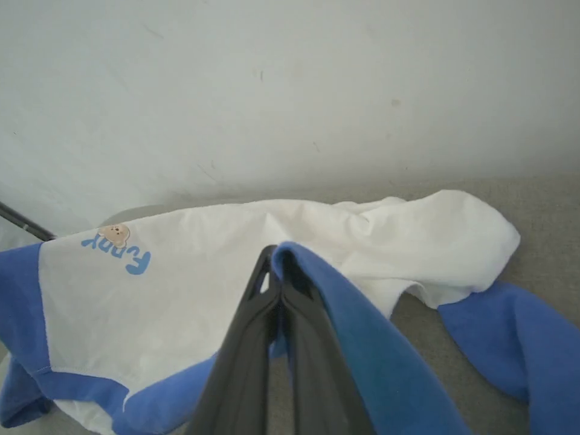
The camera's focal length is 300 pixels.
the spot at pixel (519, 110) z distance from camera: 0.320 meters.
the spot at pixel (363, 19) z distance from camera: 0.293 meters.
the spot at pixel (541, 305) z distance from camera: 0.184 meters.
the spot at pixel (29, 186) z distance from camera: 1.039 meters.
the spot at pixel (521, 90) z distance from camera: 0.303 meters.
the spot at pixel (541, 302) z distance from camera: 0.185 meters.
